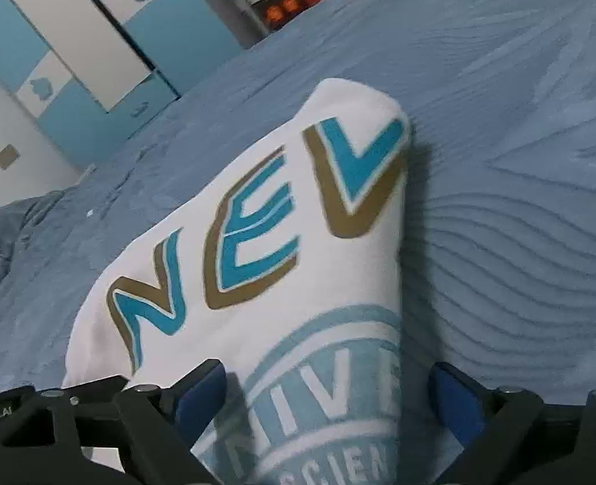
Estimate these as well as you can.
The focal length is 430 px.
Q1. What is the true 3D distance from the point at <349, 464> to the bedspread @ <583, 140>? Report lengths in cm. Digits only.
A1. 14.4

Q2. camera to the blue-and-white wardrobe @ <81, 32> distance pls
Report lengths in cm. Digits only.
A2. 183.6

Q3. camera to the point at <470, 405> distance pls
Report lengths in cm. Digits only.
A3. 8.3

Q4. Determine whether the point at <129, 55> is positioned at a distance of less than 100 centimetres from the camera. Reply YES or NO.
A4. NO.

